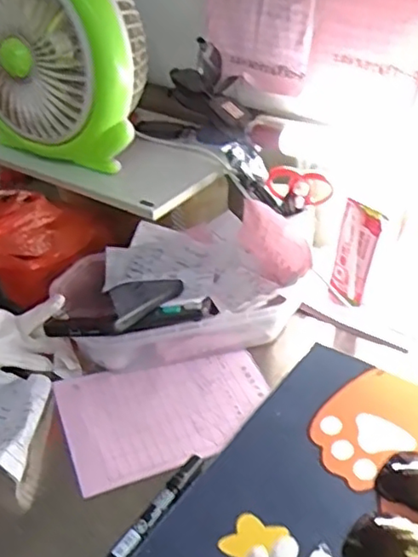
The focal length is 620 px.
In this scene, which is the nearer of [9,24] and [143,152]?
[9,24]

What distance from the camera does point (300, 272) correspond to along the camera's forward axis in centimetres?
66.8

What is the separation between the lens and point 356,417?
587 mm

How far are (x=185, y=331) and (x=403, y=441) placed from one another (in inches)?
9.27

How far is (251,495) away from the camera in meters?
0.52

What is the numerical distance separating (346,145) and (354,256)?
4.92 inches

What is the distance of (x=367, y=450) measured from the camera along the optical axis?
0.56m

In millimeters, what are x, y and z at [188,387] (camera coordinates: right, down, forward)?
(-21, 114, 636)

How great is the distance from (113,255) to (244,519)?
342 millimetres

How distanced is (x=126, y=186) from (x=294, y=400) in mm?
329

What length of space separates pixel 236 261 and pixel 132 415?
235 millimetres

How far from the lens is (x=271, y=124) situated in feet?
2.47

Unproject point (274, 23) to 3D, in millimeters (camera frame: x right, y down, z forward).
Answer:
(75, -286, 714)

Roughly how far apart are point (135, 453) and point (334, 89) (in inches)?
17.21

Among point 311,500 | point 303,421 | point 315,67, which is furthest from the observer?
point 315,67

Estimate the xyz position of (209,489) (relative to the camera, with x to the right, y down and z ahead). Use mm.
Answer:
(1, 185, 528)

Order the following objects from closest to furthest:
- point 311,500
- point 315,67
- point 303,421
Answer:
point 311,500 → point 303,421 → point 315,67

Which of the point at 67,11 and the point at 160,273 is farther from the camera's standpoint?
the point at 160,273

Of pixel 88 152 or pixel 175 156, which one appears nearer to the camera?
pixel 88 152

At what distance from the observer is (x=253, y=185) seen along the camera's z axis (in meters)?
0.70

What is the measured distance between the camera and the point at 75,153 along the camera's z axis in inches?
27.83

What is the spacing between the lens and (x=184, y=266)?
0.72 meters

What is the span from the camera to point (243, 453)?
0.56 m
